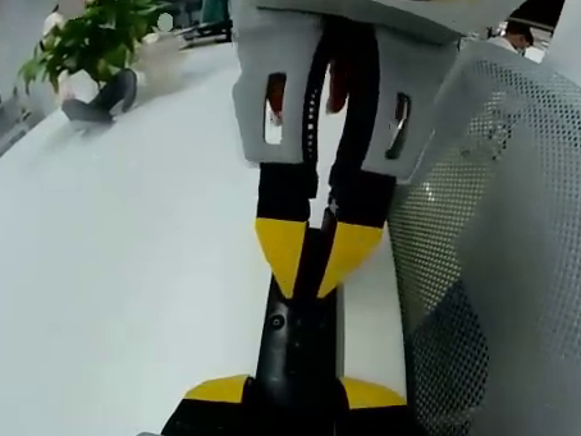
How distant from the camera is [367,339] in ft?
0.46

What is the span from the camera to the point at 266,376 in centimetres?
11.9

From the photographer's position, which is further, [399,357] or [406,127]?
[399,357]

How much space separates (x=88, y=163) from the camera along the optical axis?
12.33 inches

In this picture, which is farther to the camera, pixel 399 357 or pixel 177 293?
pixel 177 293

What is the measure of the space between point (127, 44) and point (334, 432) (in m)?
0.64

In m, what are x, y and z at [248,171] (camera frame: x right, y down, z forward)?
(-0.040, -0.045, 0.260)

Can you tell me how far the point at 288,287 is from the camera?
138 mm

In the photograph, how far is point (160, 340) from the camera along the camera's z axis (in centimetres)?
14.1

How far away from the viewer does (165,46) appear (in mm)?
431

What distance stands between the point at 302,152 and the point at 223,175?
0.17 m

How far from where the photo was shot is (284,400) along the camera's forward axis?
10.2 centimetres

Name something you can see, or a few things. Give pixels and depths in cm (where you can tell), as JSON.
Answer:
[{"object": "potted green plant", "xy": [95, 42]}, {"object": "white table", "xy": [104, 298], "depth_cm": 16.0}, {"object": "slim black remote control", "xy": [288, 356], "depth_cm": 12.5}]

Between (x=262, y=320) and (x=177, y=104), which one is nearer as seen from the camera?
(x=262, y=320)

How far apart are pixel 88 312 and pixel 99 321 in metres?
0.01

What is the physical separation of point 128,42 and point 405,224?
58.5 centimetres

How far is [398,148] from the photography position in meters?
0.11

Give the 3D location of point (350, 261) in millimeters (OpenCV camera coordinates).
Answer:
(29, 21, 127)
